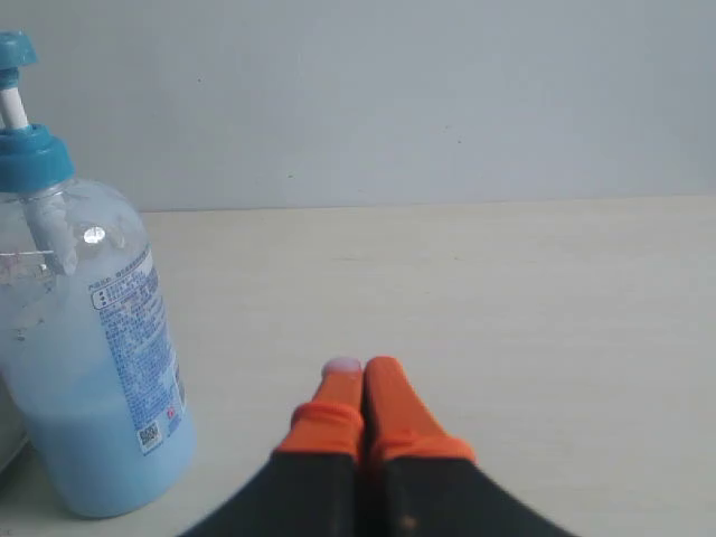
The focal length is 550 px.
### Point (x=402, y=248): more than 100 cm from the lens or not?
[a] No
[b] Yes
a

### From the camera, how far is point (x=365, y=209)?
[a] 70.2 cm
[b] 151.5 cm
a

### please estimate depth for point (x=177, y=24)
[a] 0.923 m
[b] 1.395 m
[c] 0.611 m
c

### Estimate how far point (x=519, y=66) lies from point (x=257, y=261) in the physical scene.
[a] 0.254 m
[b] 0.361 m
b

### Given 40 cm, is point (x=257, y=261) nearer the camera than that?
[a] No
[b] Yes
a

